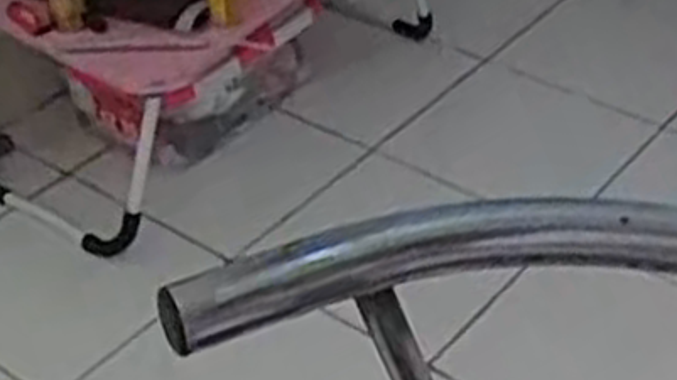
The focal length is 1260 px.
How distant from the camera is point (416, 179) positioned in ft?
6.342

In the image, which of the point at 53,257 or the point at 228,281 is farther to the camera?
the point at 53,257

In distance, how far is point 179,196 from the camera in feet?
6.066

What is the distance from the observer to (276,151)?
1.998 m

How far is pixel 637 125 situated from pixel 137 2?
3.048 ft

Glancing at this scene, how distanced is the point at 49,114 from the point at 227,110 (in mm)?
267

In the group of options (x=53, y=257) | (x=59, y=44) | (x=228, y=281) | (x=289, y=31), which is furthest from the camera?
(x=289, y=31)

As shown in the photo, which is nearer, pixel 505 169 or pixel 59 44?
pixel 59 44

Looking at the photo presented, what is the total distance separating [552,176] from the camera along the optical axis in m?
2.013

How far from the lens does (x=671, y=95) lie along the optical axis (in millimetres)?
2164

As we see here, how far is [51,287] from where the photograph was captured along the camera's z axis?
1.661m

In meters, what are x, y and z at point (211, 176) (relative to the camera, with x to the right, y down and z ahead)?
(-0.191, -0.021, 1.898)

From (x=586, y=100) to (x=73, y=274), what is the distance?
93.4 centimetres

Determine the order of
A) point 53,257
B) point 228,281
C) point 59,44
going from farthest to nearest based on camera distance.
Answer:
1. point 53,257
2. point 59,44
3. point 228,281

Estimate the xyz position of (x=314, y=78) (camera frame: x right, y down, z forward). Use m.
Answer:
(-0.038, -0.179, 2.021)

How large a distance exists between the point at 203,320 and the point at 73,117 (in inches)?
56.44

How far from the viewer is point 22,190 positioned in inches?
72.62

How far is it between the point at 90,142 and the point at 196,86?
262 mm

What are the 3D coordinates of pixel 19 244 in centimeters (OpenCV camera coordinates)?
(-44.4, 7.5, 175.2)

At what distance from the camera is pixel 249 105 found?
6.206ft

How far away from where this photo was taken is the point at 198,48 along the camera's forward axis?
1.664 m

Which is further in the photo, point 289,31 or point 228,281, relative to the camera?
point 289,31

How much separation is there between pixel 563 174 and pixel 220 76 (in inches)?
23.29
